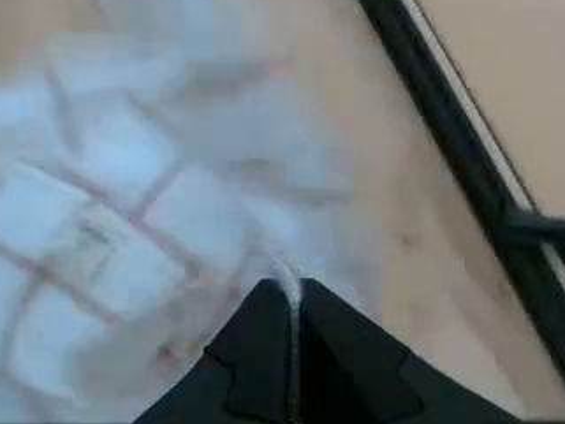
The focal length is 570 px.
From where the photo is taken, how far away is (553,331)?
38.4cm

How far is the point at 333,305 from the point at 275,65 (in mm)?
348

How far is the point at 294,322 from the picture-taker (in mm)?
88

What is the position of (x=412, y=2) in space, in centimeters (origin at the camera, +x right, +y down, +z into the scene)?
(10.1, -16.3, 45.1)

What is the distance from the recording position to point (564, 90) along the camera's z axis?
46.0 cm

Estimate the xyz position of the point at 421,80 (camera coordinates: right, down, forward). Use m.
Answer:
(0.102, -0.098, 0.429)

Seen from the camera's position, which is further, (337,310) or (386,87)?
(386,87)

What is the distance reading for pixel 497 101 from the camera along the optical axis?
0.44 meters

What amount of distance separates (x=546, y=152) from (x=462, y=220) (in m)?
0.09

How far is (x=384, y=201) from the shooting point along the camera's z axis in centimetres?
39.6

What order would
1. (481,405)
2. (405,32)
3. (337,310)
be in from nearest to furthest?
(481,405)
(337,310)
(405,32)

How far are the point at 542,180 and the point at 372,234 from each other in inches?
5.43

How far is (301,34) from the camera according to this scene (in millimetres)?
431

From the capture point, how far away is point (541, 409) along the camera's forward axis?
36.7 centimetres

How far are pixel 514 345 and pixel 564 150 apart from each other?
0.16 meters

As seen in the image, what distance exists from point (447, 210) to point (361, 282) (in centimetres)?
8.4

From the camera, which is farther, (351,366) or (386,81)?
(386,81)

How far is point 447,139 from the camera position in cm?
41.6

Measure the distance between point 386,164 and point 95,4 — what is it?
24.1 centimetres

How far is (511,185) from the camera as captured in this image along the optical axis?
411 mm

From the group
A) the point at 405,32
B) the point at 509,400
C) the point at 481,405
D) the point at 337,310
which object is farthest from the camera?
the point at 405,32

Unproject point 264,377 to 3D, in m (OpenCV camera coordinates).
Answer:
(-0.002, 0.019, 0.067)
